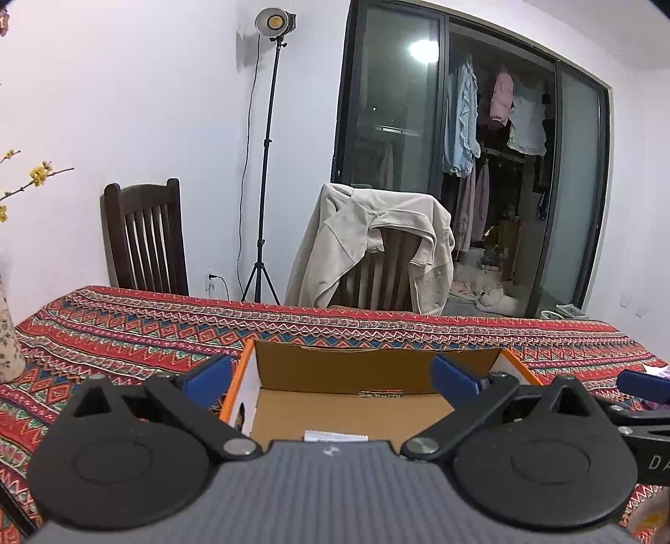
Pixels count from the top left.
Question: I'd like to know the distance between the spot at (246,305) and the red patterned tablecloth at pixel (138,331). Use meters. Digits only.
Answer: 0.2

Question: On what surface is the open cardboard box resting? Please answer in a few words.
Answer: A table with a patterned cloth

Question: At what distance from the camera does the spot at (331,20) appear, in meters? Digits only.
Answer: 1.4

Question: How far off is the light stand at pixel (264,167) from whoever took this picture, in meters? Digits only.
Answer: 1.6

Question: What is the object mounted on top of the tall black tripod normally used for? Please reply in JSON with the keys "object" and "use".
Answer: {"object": "lamp", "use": "providing light"}

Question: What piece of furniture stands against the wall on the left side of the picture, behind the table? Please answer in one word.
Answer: Chair

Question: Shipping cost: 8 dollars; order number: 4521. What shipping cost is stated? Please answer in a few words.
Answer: 8 dollars

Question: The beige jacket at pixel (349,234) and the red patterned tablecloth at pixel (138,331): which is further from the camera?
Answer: beige jacket

